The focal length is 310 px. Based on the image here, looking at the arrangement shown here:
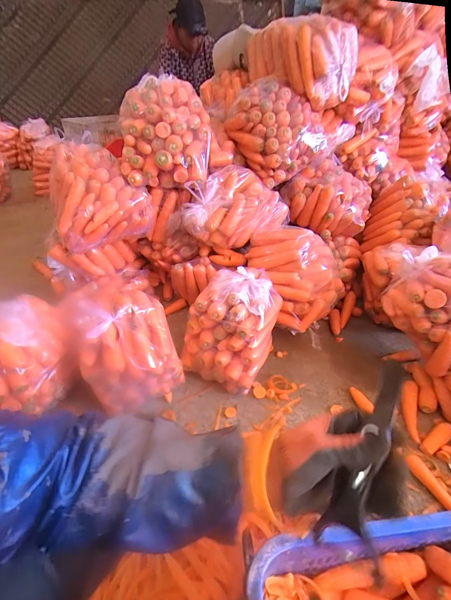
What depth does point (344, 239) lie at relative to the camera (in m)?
1.205

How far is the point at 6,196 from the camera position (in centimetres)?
210.1

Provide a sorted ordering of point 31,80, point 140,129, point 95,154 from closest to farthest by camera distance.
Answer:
point 31,80 → point 140,129 → point 95,154

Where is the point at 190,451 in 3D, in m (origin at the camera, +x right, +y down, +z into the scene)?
(-0.033, 0.144, 0.294)

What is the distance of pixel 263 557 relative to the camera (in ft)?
1.426

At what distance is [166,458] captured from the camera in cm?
29.2

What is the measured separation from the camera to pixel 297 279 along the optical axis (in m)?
0.981

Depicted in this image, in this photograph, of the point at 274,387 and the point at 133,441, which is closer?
the point at 133,441

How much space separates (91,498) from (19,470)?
0.225ft

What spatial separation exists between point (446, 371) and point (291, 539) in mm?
659

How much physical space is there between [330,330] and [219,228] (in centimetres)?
55.4

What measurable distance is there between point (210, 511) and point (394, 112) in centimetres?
142.0

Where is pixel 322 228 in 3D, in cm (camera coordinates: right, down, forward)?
(36.6, -27.1, 117.9)

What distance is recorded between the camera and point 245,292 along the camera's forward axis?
87.7cm

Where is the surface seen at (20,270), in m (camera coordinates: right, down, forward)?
(-0.977, -0.139, 1.482)

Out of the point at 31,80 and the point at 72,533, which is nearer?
the point at 72,533

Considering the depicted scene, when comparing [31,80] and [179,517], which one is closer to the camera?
[179,517]

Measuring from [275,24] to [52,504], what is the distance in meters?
1.220

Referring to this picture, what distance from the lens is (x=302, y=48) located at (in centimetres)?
92.1

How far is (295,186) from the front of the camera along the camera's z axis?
111.7 cm

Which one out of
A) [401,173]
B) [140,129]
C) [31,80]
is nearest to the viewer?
[31,80]

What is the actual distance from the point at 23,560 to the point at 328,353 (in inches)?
37.91

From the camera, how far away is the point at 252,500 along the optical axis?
0.284 metres
